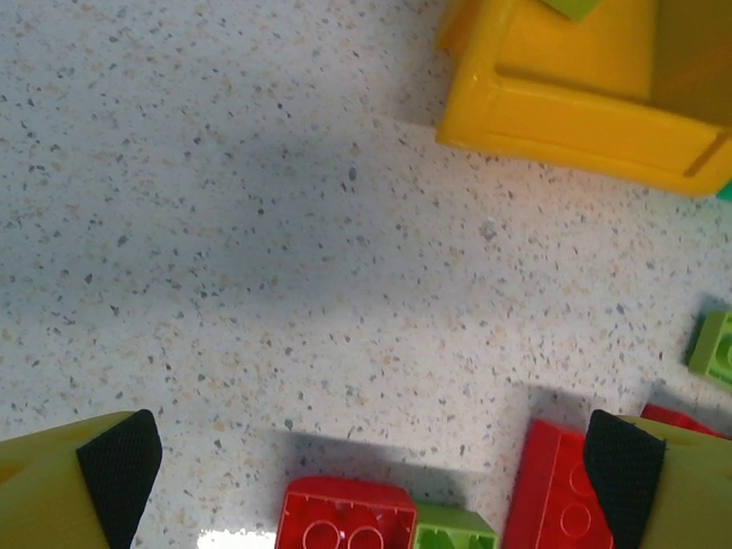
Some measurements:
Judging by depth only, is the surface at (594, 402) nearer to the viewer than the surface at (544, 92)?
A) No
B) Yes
A) No
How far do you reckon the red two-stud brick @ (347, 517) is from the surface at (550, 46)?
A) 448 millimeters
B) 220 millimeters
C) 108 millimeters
B) 220 millimeters
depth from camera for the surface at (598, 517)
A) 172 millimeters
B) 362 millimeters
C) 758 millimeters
A) 172 millimeters
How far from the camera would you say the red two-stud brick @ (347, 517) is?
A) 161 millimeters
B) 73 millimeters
A) 161 millimeters
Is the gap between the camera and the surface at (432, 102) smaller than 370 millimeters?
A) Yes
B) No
A) Yes
